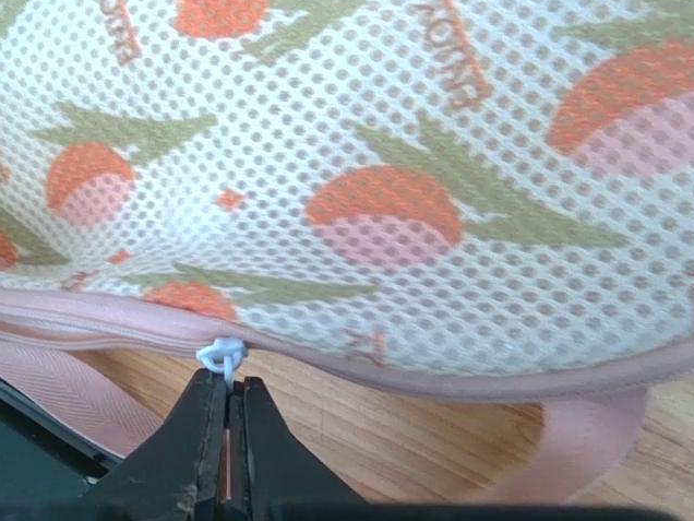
direct distance the spot at pixel 194,499–the spot at pixel 672,454 (centimetres) ... 13.3
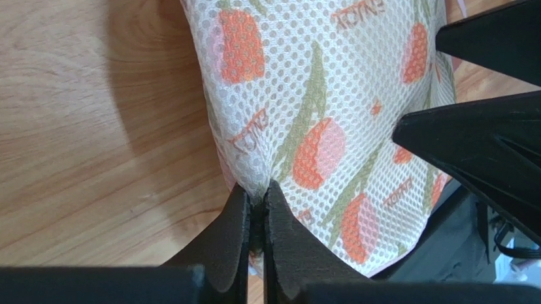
direct distance the spot at pixel 447,79–the spot at pixel 32,238 (centimetres) ... 19.0
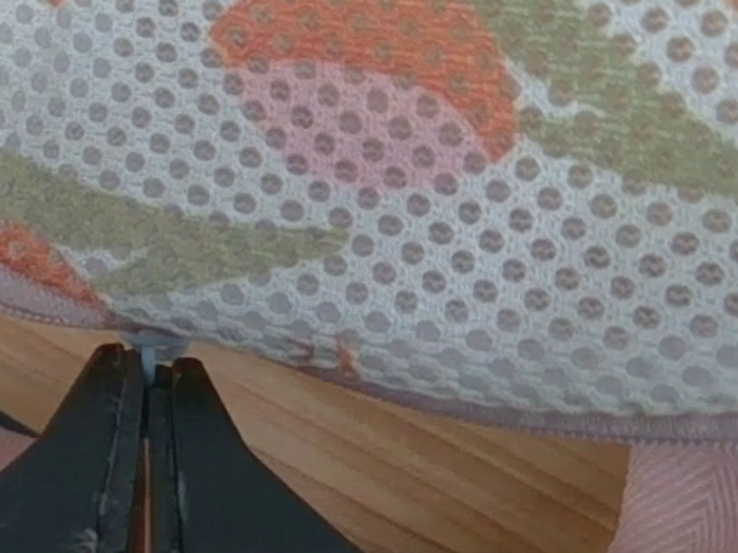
direct distance the spot at pixel 266,400–the spot at pixel 553,110 (centimetres) ... 7.6
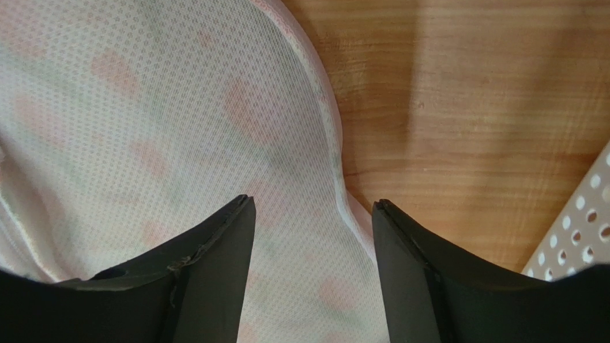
direct distance the spot at pixel 602,93–the spot at pixel 557,124 (centimetres) ... 2.1
